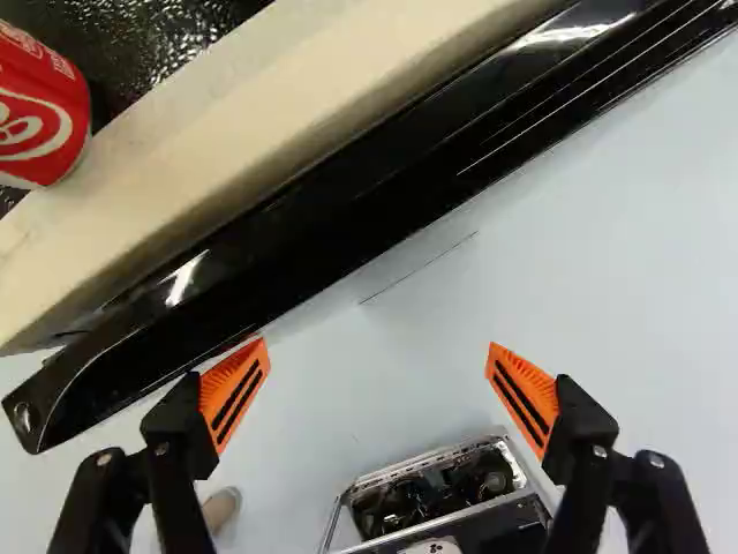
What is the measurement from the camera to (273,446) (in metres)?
0.960

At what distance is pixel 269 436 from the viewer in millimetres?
962

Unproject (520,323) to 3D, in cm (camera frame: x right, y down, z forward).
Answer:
(44.2, 10.8, 86.5)

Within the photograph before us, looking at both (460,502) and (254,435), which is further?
(254,435)

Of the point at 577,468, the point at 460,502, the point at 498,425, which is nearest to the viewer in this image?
the point at 577,468

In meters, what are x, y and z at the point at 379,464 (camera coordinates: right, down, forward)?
(0.000, 0.582, 0.915)

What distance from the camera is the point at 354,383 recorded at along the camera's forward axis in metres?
0.929

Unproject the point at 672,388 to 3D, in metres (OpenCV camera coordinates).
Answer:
(0.897, 0.302, 0.819)

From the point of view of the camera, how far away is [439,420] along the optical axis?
89.7cm

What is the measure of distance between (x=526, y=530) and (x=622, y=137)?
42.82 inches

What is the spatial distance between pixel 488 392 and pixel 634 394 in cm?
44.1

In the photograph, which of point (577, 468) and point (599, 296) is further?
point (599, 296)

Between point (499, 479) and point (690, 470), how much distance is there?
65.4 cm

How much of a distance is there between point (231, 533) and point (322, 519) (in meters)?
0.356

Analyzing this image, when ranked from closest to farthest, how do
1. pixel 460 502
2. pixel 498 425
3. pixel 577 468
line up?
pixel 577 468 < pixel 460 502 < pixel 498 425

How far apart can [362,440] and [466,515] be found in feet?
1.389

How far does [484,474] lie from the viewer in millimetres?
748

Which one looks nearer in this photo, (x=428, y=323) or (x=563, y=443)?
(x=563, y=443)

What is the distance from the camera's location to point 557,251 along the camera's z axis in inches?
33.49

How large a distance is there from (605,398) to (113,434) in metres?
1.739

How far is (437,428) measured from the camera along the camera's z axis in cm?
89.7

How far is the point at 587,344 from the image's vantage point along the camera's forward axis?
84.4 centimetres

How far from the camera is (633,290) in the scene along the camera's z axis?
0.828m
